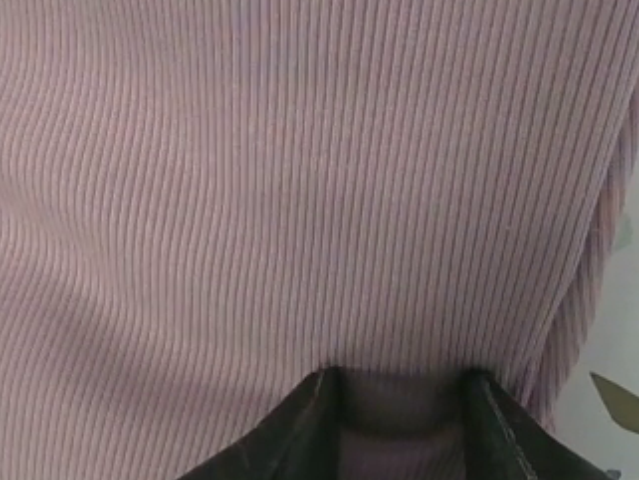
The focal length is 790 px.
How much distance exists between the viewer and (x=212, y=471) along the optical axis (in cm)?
9.5

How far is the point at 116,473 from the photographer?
158mm

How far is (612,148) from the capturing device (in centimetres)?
12.0

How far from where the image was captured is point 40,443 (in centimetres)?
16.0

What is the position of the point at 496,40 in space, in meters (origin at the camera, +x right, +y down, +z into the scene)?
(0.027, -0.030, 0.119)

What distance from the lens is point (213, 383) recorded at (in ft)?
0.490

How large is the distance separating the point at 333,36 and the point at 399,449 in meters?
0.074

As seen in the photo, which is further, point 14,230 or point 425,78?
point 14,230

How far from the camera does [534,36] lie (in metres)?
0.117

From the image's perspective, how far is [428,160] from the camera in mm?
126

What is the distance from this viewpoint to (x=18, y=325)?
156mm

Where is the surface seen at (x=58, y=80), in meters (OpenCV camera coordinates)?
(-0.045, -0.027, 0.143)

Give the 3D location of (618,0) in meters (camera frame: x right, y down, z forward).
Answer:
(0.044, -0.035, 0.113)

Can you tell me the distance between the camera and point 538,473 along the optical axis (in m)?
0.090

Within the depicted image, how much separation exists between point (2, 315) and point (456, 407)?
88mm

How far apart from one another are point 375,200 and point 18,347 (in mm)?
77

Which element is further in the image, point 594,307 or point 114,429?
point 114,429

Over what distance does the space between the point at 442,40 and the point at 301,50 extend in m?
0.023
